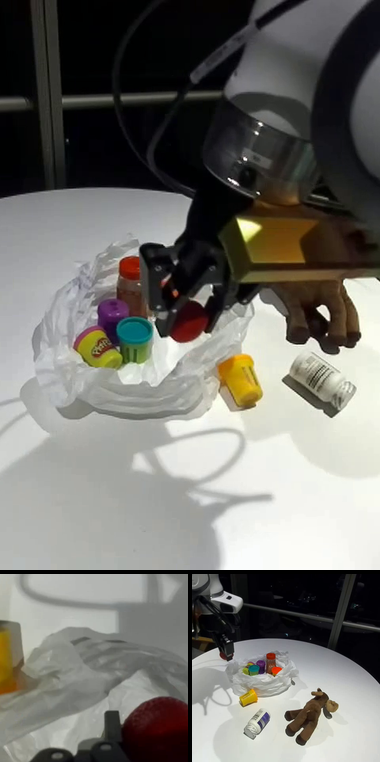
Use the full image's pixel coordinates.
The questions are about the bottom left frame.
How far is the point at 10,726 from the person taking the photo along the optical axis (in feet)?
0.784

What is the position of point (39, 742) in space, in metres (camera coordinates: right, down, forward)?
(-0.058, 0.079, 0.337)

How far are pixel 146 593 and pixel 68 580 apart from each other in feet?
0.236

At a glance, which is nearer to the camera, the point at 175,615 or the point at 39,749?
the point at 175,615

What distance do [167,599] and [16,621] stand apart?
0.458ft

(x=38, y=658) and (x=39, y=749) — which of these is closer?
(x=38, y=658)

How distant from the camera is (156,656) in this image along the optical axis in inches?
10.72

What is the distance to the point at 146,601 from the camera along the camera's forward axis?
0.981ft

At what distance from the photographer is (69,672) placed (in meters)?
0.252

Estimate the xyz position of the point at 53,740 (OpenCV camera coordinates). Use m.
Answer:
(-0.044, 0.079, 0.343)

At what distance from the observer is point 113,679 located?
0.242m

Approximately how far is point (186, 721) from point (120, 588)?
6.96 inches

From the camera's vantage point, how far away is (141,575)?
0.947 ft

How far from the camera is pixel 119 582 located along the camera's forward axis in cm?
28.9

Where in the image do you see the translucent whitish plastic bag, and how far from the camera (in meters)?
(42, 705), 0.246 meters

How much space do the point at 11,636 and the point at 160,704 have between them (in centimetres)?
19.1

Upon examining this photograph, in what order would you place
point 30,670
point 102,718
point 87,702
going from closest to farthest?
point 87,702 → point 30,670 → point 102,718

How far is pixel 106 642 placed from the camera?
0.295 metres
